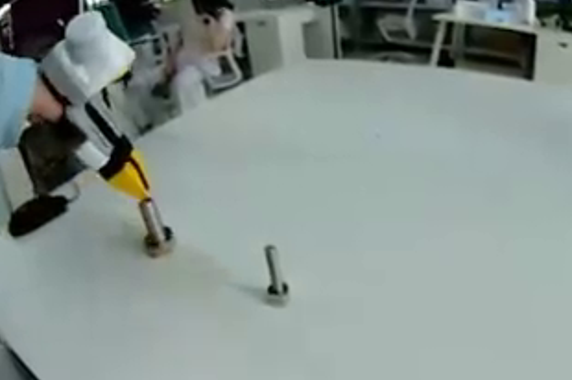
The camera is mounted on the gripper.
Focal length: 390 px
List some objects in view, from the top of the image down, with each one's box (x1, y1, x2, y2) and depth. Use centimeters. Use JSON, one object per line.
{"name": "white desk", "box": [236, 4, 336, 76], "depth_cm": 337.2}
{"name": "metal bolt", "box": [138, 197, 173, 256], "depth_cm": 43.7}
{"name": "metal bolt", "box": [264, 245, 290, 306], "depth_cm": 35.1}

